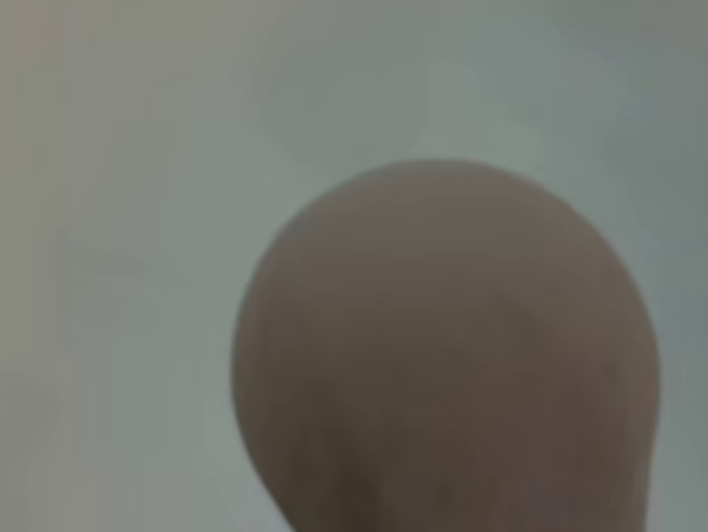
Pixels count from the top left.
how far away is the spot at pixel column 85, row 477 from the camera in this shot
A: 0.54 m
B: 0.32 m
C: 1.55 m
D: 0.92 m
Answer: B
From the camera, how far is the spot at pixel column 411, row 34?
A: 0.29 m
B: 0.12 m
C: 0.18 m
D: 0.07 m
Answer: A
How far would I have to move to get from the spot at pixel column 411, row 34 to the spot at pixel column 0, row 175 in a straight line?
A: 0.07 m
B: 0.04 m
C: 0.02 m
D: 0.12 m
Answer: D
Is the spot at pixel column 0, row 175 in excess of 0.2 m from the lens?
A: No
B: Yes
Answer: B
